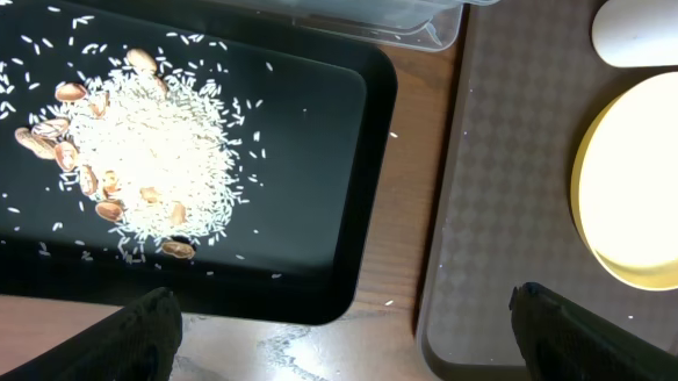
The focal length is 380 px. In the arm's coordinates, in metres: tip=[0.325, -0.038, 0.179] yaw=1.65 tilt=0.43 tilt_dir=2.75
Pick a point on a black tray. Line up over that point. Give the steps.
Black tray: at (307, 196)
Going straight down, the gripper lands at: (289, 199)
Offset right in the picture ≈ 0.012 m
Offset up in the picture ≈ 0.002 m
Picture right, in the arm's axes = (cos(yaw), sin(yaw)) = (cos(1.65), sin(1.65)) = (-0.079, 0.997)
Picture up, in the arm's axes = (-sin(yaw), cos(yaw)) = (-0.997, -0.079)
Move = offset right × picture right + offset up × picture up = 0.012 × (-0.079, 0.997) + 0.002 × (-0.997, -0.079) = (-0.003, 0.012) m
New position = tip + move = (0.325, -0.038) + (-0.003, 0.012) = (0.322, -0.026) m
Length of the move = √((-0.003)² + 0.012²) = 0.012 m
Lined up already (within 0.02 m)? 0.012 < 0.02, so yes
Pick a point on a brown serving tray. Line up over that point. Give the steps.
Brown serving tray: at (491, 196)
Going straight down, the gripper lands at: (289, 199)
Offset right in the picture ≈ 0.162 m
Offset up in the picture ≈ -0.001 m
Picture right, in the arm's axes = (cos(yaw), sin(yaw)) = (cos(1.65), sin(1.65)) = (-0.079, 0.997)
Picture up, in the arm's axes = (-sin(yaw), cos(yaw)) = (-0.997, -0.079)
Move = offset right × picture right + offset up × picture up = 0.162 × (-0.079, 0.997) + (-0.001) × (-0.997, -0.079) = (-0.012, 0.162) m
New position = tip + move = (0.325, -0.038) + (-0.012, 0.162) = (0.313, 0.124) m
Length of the move = √((-0.012)² + 0.162²) = 0.162 m
Lined up already (within 0.02 m)? 0.162 ≥ 0.02, so no
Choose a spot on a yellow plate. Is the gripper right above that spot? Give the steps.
Yellow plate: at (654, 184)
Going straight down, the gripper lands at: (289, 199)
Offset right in the picture ≈ 0.319 m
Offset up in the picture ≈ 0.009 m
Picture right, in the arm's axes = (cos(yaw), sin(yaw)) = (cos(1.65), sin(1.65)) = (-0.079, 0.997)
Picture up, in the arm's axes = (-sin(yaw), cos(yaw)) = (-0.997, -0.079)
Move = offset right × picture right + offset up × picture up = 0.319 × (-0.079, 0.997) + 0.009 × (-0.997, -0.079) = (-0.034, 0.317) m
New position = tip + move = (0.325, -0.038) + (-0.034, 0.317) = (0.291, 0.279) m
Length of the move = √((-0.034)² + 0.317²) = 0.319 m
Lined up (within 0.02 m)? 0.319 ≥ 0.02, so no
